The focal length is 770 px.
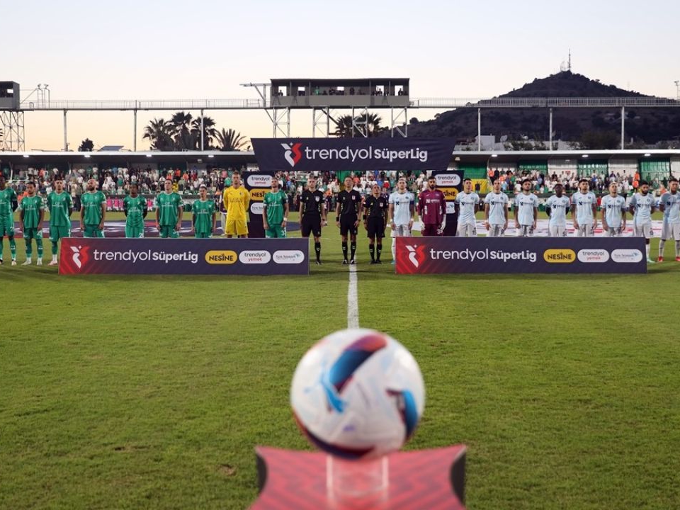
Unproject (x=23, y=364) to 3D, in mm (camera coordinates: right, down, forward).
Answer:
(-3415, 1182, 8334)

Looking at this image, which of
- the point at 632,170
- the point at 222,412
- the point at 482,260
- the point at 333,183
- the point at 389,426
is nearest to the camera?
the point at 389,426

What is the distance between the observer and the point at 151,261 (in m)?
16.8

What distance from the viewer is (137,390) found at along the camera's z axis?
720 centimetres

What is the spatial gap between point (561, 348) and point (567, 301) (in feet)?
13.2

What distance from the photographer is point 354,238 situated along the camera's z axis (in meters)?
19.1

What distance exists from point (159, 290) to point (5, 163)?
54.1m

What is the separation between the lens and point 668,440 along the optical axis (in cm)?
575

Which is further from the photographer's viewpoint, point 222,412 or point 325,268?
point 325,268

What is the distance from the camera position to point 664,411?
255 inches

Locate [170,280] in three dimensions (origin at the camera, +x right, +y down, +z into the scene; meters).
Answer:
(-3.48, 0.52, 15.85)

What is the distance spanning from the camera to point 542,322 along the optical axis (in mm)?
10839

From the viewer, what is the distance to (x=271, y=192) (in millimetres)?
20707

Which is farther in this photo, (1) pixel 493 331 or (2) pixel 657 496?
(1) pixel 493 331

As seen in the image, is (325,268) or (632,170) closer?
(325,268)

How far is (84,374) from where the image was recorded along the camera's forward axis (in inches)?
309

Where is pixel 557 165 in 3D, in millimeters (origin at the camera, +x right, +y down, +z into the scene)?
(17784, -7317, 62936)

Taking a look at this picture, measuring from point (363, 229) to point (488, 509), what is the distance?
30.6 meters

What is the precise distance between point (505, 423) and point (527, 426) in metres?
0.17

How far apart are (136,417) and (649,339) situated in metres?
6.46

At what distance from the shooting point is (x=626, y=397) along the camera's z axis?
22.7 ft

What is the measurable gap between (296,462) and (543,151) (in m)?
61.5

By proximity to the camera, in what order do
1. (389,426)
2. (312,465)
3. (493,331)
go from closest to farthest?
(389,426) → (312,465) → (493,331)
